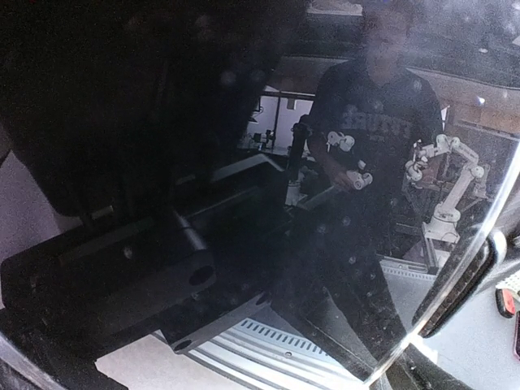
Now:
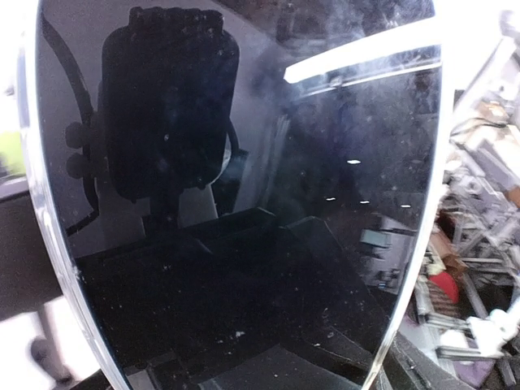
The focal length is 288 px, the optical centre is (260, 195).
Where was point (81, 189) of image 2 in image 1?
moved
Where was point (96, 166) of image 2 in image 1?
moved
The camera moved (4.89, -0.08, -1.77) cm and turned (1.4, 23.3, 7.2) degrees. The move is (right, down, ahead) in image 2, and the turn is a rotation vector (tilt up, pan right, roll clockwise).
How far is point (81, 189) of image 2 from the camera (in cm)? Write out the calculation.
Same point in image 1: it moved, so can't triangulate
Depth by eye: about 4.6 cm
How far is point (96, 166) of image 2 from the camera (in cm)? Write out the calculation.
Same point in image 1: it moved, so can't triangulate
Depth by eye: about 4.6 cm
